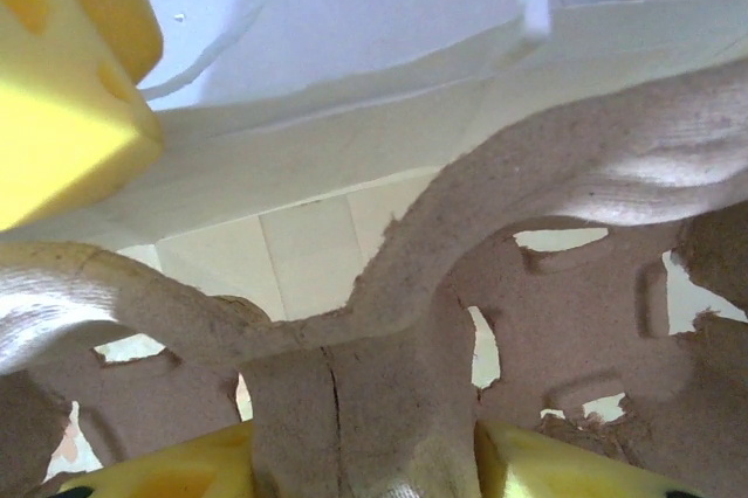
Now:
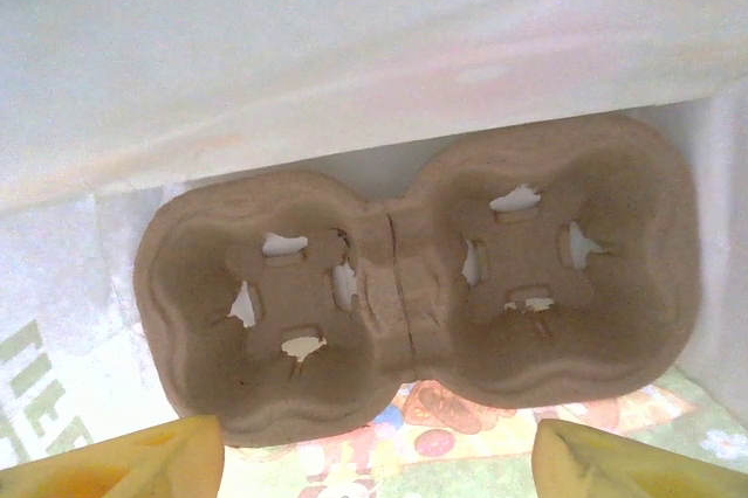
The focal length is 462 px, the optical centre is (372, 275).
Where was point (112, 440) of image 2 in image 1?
on the gripper
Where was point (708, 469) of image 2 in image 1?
on the gripper
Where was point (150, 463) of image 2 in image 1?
on the gripper
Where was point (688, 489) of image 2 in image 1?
on the gripper
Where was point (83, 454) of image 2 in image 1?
on the gripper
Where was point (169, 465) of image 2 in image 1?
on the gripper
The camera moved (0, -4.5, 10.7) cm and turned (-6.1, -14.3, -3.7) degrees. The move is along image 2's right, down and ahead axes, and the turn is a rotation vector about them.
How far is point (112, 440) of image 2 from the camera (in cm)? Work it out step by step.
Same point in image 1: it moves with the camera, so can't triangulate
Depth by eye ≈ 7.9 cm
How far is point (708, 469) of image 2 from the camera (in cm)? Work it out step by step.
Same point in image 1: it moves with the camera, so can't triangulate
Depth by eye ≈ 7.0 cm
